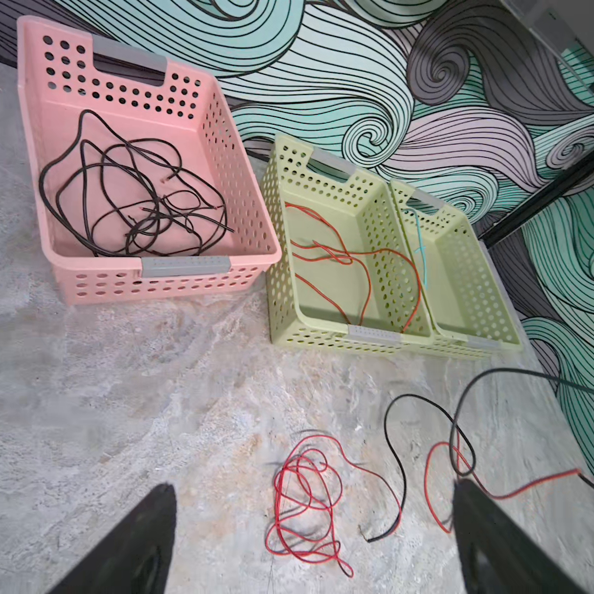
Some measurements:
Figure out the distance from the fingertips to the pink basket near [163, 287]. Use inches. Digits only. 11.9
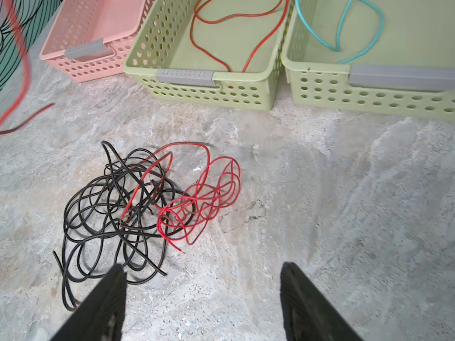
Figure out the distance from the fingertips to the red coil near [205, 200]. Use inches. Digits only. 8.5
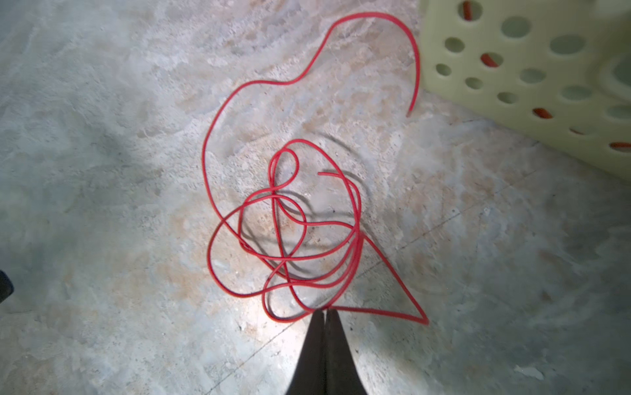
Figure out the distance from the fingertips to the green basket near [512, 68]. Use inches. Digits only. 4.6
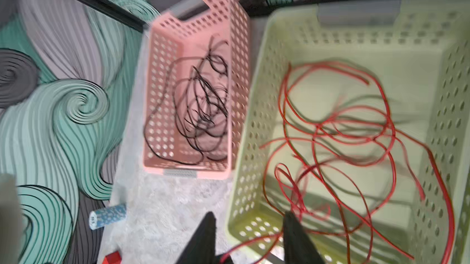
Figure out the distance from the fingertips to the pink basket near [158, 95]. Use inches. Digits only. 14.6
